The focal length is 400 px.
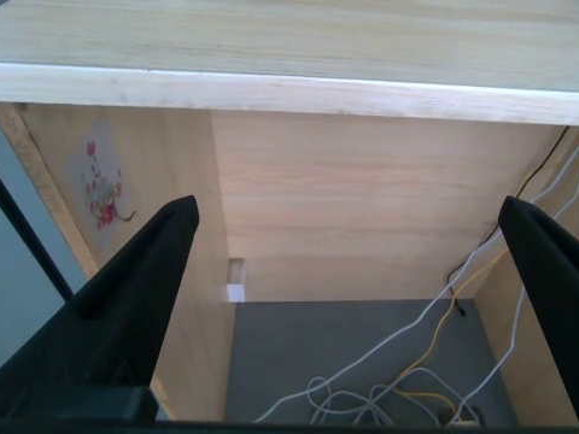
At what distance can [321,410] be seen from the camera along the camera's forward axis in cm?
99.4

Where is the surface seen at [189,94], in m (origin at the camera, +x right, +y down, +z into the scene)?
(-0.040, -0.049, 0.165)

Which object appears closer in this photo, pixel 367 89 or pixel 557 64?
pixel 367 89

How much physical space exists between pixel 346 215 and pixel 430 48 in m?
0.756

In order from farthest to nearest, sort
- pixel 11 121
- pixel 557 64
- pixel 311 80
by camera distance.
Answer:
pixel 11 121 > pixel 557 64 > pixel 311 80

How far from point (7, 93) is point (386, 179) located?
2.535 feet

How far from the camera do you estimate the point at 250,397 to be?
3.310 feet

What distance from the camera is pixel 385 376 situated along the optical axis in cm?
104.6

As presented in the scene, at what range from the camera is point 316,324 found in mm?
1137

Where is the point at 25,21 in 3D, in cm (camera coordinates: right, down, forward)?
(-12.0, -8.9, 19.1)

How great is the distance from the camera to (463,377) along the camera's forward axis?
3.429 ft

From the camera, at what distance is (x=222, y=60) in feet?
0.562

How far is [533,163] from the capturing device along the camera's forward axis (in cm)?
83.9

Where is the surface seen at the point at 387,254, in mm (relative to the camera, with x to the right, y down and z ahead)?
(264, 104, 1051)

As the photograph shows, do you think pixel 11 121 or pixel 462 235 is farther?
pixel 462 235

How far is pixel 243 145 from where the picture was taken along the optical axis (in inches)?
31.36

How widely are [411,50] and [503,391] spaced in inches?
44.66

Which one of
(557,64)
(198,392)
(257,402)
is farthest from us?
(257,402)

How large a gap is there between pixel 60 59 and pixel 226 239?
82.6cm

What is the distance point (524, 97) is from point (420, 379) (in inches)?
41.08

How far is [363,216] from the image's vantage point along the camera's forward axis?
94.8cm

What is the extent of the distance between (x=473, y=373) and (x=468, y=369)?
0.016 metres
